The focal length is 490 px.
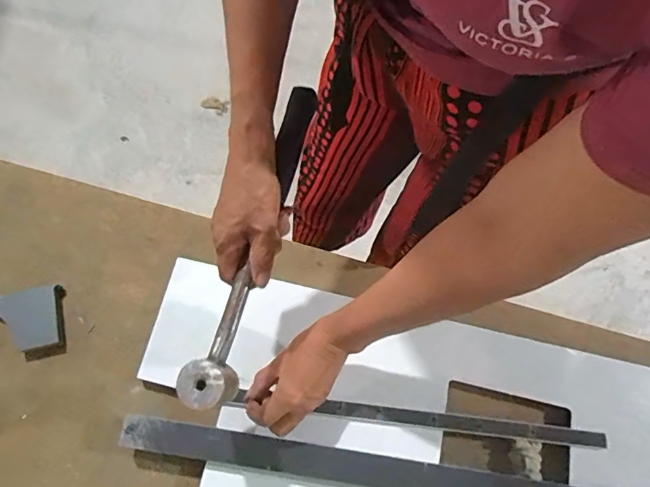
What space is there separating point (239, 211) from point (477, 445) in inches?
14.61

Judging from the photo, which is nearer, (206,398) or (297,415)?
(206,398)

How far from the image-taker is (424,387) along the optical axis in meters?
0.553

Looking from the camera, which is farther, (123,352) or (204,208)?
(204,208)

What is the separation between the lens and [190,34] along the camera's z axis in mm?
1447

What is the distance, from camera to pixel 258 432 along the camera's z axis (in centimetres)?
51.9

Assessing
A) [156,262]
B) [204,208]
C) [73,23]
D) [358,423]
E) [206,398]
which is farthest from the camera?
[73,23]

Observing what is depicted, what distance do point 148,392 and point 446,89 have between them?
0.440m

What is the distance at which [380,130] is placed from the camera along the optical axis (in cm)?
58.0

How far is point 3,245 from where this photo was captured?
1.876 feet

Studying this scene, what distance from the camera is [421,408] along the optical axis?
54.3 cm

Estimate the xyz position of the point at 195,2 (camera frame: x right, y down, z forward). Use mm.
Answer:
(-401, -745, 1482)

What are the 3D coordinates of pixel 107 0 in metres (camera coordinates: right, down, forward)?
(-0.684, -0.766, 1.488)

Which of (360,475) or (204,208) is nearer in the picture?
(360,475)

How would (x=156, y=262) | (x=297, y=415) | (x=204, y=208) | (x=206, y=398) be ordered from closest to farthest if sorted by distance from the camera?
(x=206, y=398) < (x=297, y=415) < (x=156, y=262) < (x=204, y=208)

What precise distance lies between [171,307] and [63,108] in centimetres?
103.8

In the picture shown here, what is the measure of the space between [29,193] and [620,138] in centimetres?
63.5

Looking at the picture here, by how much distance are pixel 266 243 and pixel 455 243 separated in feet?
0.498

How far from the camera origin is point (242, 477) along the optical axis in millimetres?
499

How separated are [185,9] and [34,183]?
1083mm

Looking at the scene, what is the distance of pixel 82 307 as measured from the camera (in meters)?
0.564

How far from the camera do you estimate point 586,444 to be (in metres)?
0.543

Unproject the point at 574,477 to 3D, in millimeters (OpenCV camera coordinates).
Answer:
(256, 242, 530)
